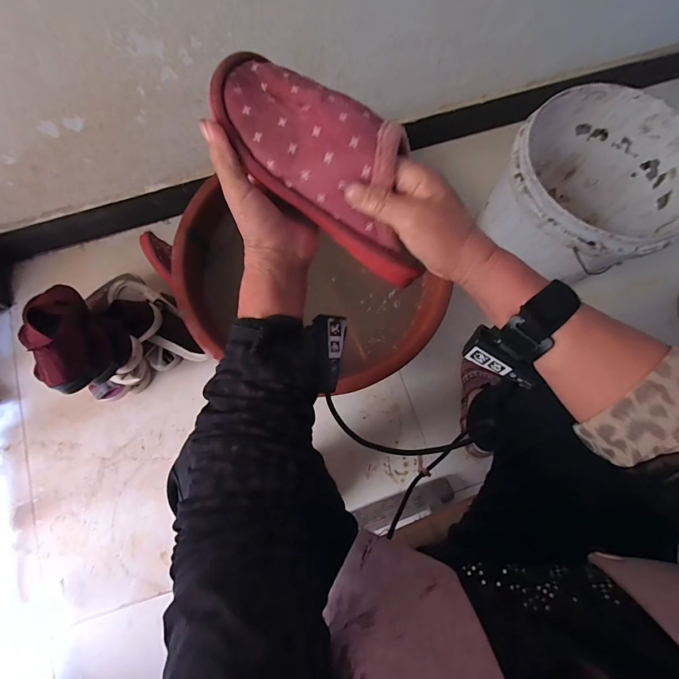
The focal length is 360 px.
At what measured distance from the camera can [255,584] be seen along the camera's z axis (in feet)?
0.645

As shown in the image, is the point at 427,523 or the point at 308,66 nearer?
the point at 427,523

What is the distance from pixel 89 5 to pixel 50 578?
0.920 m

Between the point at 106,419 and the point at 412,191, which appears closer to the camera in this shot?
the point at 412,191

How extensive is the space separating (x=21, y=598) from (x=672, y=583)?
92.9cm

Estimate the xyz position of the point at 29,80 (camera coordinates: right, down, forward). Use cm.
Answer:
(-46.0, -38.5, 51.6)

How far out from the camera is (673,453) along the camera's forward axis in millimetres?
258

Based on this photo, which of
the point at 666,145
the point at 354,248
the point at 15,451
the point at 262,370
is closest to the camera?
the point at 262,370

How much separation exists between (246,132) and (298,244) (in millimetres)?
95

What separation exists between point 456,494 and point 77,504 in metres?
0.740

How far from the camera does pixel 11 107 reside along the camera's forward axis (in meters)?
0.542

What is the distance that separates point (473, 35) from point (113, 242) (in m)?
0.858

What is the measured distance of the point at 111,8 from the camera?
47.0 centimetres

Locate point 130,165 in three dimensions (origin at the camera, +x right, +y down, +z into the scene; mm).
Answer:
(-422, -350, 710)

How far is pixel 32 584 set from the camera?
2.110 feet

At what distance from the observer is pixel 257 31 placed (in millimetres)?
554

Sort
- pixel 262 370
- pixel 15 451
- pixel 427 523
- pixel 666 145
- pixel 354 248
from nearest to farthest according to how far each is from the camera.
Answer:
pixel 262 370 → pixel 354 248 → pixel 427 523 → pixel 666 145 → pixel 15 451

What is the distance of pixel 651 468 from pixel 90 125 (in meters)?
0.872

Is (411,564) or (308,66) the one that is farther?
(308,66)

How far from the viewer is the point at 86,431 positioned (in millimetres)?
732

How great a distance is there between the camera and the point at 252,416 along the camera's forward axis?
258 mm

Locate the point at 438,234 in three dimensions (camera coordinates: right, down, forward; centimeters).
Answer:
(7.4, -7.9, 27.6)

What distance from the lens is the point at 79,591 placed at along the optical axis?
64.2 cm
